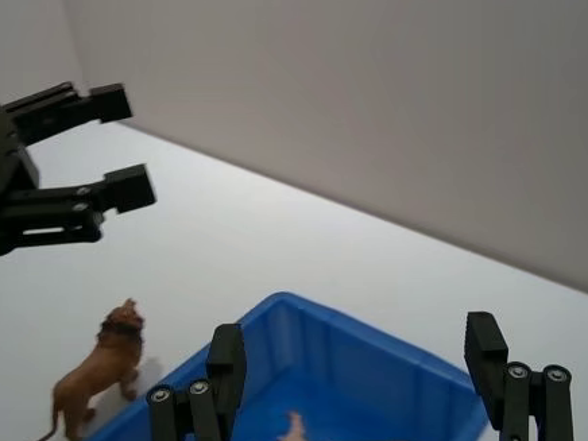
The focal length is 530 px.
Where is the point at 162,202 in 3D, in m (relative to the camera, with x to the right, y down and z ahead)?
(-0.164, -0.023, 0.682)

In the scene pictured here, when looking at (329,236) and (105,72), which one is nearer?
(329,236)

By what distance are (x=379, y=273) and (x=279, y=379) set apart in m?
0.163

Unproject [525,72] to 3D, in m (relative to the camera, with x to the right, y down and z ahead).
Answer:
(0.201, -0.129, 0.441)

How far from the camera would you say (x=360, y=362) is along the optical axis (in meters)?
0.367

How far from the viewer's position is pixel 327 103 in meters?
0.621

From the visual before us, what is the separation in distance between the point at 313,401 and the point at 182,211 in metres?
0.338

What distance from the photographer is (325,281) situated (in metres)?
0.529

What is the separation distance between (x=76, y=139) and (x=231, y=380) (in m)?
0.815

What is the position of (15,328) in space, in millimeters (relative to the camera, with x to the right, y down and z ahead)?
(-255, 99, 512)

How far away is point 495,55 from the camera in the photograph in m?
0.454

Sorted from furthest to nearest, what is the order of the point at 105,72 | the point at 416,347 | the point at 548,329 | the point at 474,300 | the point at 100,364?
the point at 105,72, the point at 474,300, the point at 548,329, the point at 100,364, the point at 416,347

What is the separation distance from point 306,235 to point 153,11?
40.3 centimetres

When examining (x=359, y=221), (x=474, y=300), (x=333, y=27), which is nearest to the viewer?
(x=474, y=300)

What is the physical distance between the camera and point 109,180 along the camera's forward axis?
0.783ft

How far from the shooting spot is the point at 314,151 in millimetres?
669

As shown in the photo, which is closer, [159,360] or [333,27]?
[159,360]

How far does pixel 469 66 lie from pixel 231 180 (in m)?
0.355

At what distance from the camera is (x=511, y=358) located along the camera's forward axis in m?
0.421

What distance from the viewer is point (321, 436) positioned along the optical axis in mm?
372

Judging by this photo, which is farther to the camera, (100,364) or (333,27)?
(333,27)

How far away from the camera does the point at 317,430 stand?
37.7 centimetres

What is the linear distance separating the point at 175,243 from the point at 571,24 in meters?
0.447
